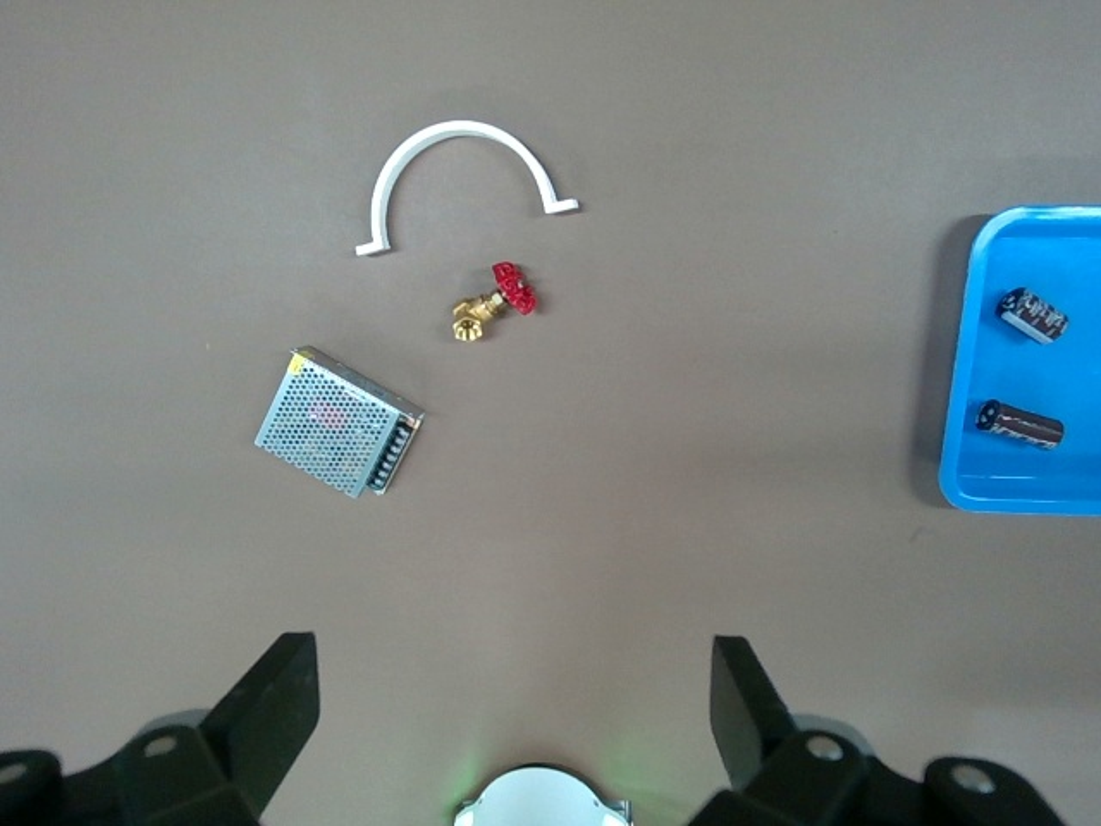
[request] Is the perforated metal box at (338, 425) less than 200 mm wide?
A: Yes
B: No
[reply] A
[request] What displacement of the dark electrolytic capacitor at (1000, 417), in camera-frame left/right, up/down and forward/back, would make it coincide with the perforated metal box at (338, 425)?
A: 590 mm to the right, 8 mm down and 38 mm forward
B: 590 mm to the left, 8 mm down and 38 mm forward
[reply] B
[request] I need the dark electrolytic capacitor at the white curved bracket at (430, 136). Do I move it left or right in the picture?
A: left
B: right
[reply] A
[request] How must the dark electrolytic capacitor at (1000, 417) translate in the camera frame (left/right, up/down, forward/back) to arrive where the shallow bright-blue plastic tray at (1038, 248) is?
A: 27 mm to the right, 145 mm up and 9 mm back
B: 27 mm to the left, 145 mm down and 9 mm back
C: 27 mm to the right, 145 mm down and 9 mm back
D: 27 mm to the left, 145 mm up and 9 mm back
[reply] A
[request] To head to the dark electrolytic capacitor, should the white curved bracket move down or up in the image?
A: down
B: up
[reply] A
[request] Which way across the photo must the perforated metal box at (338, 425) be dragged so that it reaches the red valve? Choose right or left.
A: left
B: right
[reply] B
